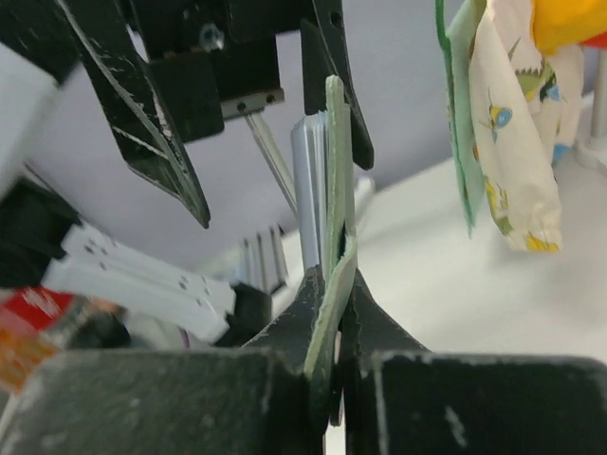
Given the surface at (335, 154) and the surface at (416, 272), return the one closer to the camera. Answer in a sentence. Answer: Between the surface at (416, 272) and the surface at (335, 154), the nearer to the camera turns out to be the surface at (335, 154).
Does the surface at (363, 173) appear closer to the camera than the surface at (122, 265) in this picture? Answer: Nope.
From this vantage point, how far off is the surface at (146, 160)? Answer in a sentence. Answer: The distance between the lens and the surface at (146, 160) is 22.1 centimeters.
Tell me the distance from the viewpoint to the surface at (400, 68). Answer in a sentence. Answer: From the viewpoint of this photo, the surface at (400, 68) is 68.8 centimeters away.
